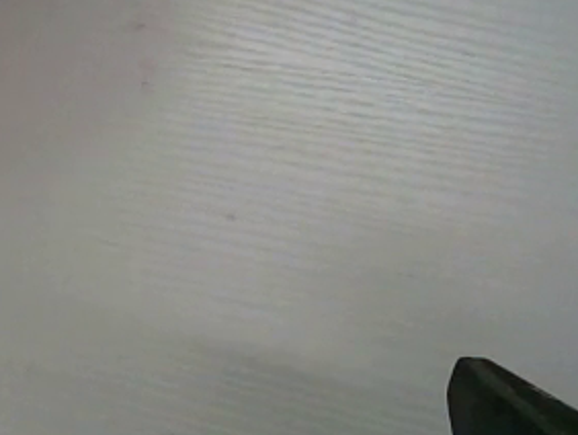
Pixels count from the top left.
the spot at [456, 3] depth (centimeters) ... 28
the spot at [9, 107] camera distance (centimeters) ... 30
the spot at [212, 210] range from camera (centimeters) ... 29
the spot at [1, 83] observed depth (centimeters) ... 30
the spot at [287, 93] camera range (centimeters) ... 29
